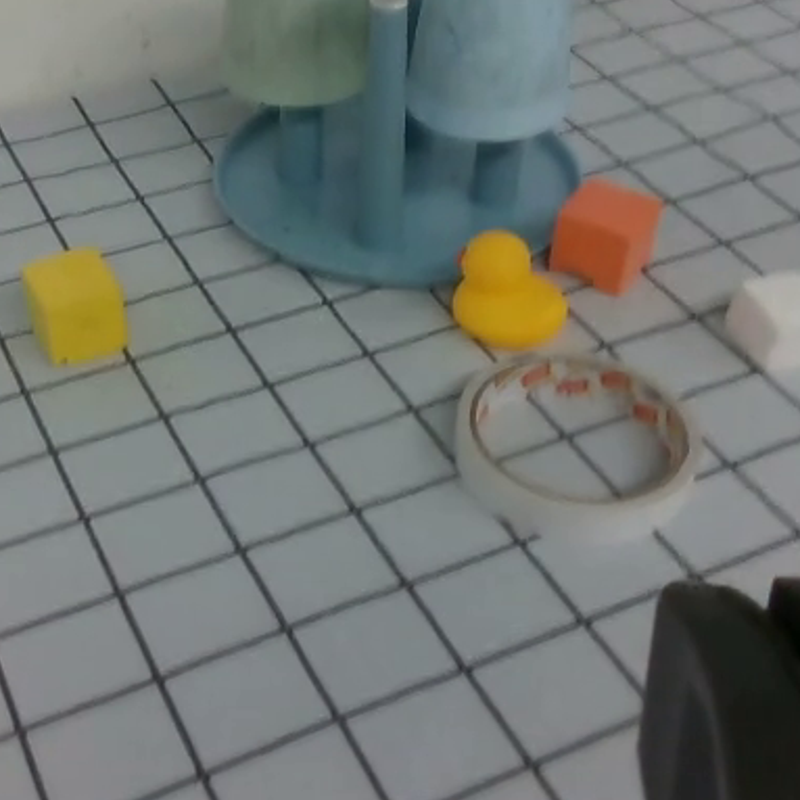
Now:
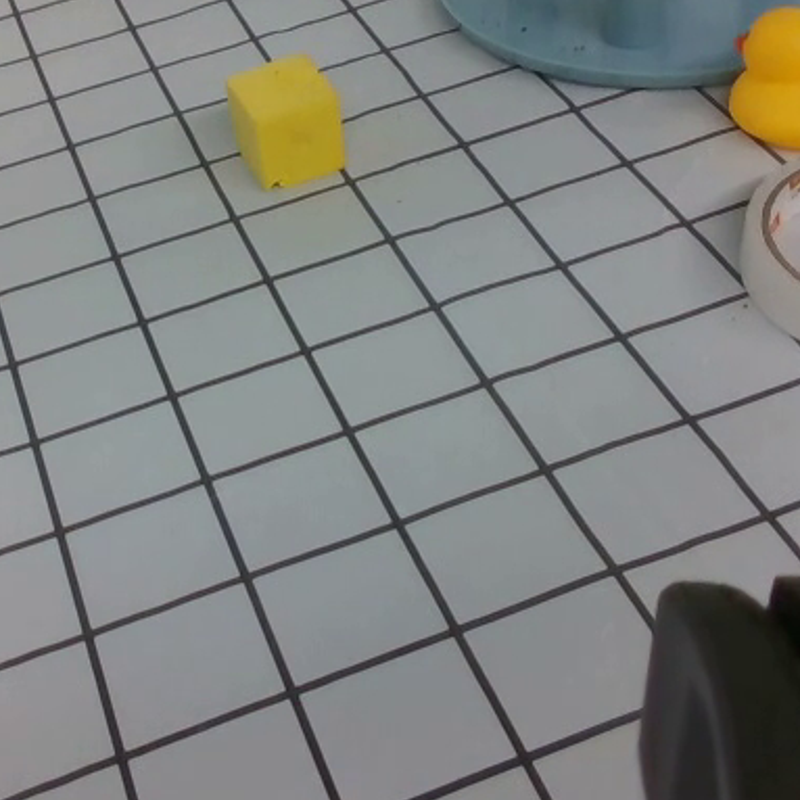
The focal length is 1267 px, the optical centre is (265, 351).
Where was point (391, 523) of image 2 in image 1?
[152, 678]
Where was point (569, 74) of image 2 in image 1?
[323, 271]
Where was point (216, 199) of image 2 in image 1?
[8, 373]
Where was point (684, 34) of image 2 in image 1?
[419, 240]
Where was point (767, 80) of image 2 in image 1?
[480, 291]
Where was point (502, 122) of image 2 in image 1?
[266, 310]
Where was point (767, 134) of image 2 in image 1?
[481, 334]
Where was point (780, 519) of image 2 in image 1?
[474, 672]
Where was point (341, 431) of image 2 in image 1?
[112, 593]
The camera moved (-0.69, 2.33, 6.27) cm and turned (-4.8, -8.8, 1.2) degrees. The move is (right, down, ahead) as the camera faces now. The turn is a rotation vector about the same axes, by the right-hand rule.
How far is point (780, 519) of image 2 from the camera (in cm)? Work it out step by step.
Same point in image 1: (474, 672)
Lens distortion: small
Corrected for the turn = (474, 672) rotated by (4.8, 8.8, -1.2) degrees = (681, 564)
Shift in x = 681 − 780 = -99 px
Pixels from centre = 681 − 265 = 416 px
Depth = (focal length × move right − pixels from centre × move ahead) / shift = (1267 × (-0.69) − 416 × 6.27) / (-99) = (-874.23 − 2608.32) / (-99) = -3482.55 / (-99) = 35.2 cm
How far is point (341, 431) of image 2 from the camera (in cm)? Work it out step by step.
Same point in image 1: (112, 593)
Lens distortion: small
Corrected for the turn = (112, 593) rotated by (4.8, 8.8, -1.2) degrees = (312, 484)
Shift in y = 484 − 431 = 53 px
Pixels from centre = 484 − 351 = 133 px
Depth = (focal length × move down − pixels from centre × move ahead) / shift = (1267 × 2.33 − 133 × 6.27) / 53 = (2952.11 − 833.91) / 53 = 2118.2 / 53 = 40.0 cm
